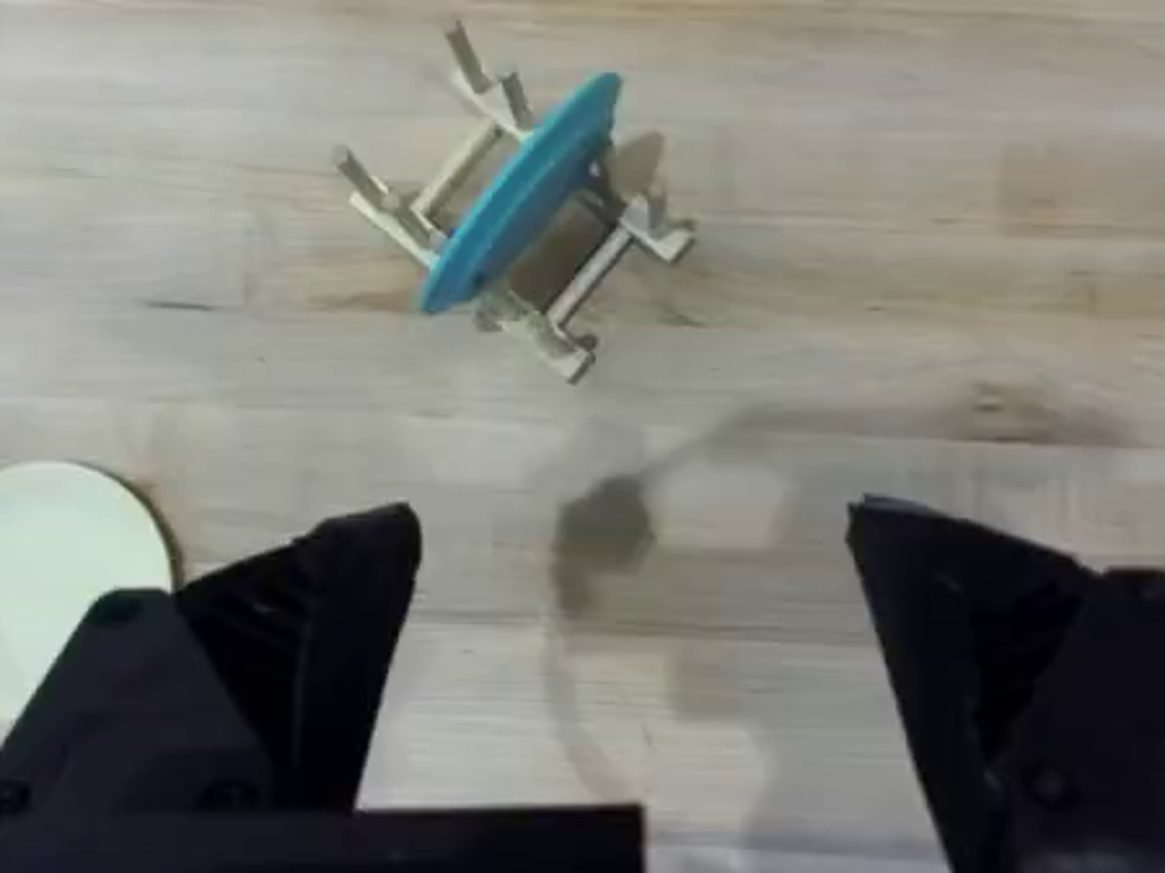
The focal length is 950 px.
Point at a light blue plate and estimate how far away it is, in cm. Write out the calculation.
Pixel: (544, 172)
Edges: (420, 307), (617, 97)
Size in the image = √((617 − 420)² + (307 − 97)²) = 288 px
Real size ≈ 10.0 cm
Depth = focal length × real size ÷ size in the image = 950 × 10.0 ÷ 288 = 33.0 cm
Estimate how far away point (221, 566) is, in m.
0.421
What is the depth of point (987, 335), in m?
0.412
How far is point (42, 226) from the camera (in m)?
0.434
